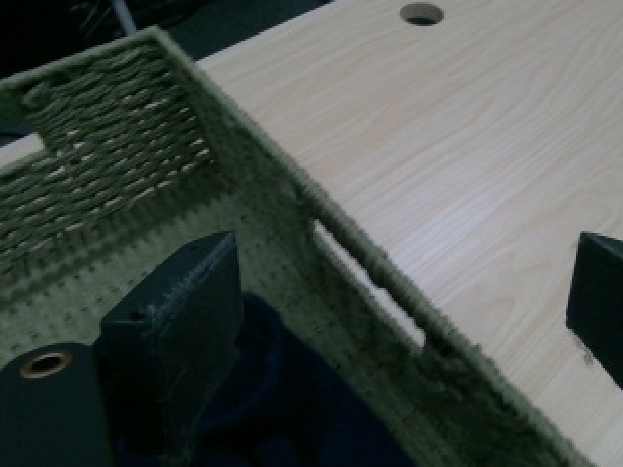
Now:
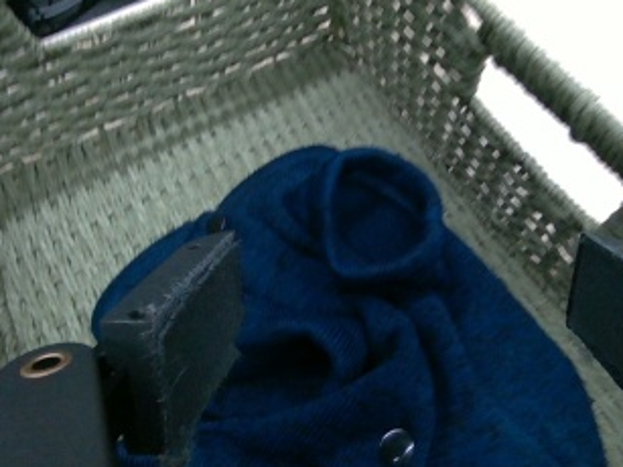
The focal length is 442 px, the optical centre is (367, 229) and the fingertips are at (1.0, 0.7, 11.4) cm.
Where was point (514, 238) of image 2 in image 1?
[377, 351]
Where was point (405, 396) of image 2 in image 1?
out of view
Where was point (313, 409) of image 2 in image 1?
out of view
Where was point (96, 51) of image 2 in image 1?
out of view
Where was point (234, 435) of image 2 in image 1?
out of view
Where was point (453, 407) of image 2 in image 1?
out of view
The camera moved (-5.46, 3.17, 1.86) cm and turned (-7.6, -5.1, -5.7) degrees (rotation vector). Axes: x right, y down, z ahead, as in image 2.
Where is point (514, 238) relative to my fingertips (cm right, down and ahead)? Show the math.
Same point in image 1: (377, 351)
Lens distortion: small
Corrected for the turn = (377, 351) rotated by (7.6, 5.1, 5.7) degrees = (407, 293)
Disparity in x = 407 - 514 = -107 px
Pixels from centre = 407 - 367 = 40 px
Depth = (focal length * move right - pixels from centre * move ahead) / disparity = (442 * (-5.46) - 40 * 1.86) / (-107) = (-2413.32 - 74.4) / (-107) = -2487.72 / (-107) = 23.2 cm
Right of the camera = (x - centre x) * depth / focal length = (514 - 367) * 23.2 / 442 = 7.7 cm
Down from the camera = (y - centre y) * depth / focal length = (238 - 229) * 23.2 / 442 = 0.5 cm
Offset = (right, down, depth) - fingertips = (7.7, 0.5, 23.2) - (1.0, 0.7, 11.4) = (6.7, -0.2, 11.8) cm
Is that point where the fingertips would close? no
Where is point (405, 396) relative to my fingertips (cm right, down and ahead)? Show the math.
Same point in image 1: out of view, so can't triangulate
Depth ≈ 15.9 cm
Right of the camera = (x - centre x) * depth / focal length = (405 - 367) * 15.9 / 442 = 1.4 cm
Down from the camera = (y - centre y) * depth / focal length = (396 - 229) * 15.9 / 442 = 6.0 cm
Offset = (right, down, depth) - fingertips = (1.4, 6.0, 15.9) - (1.0, 0.7, 11.4) = (0.4, 5.3, 4.5) cm
Is that point where the fingertips would close? no
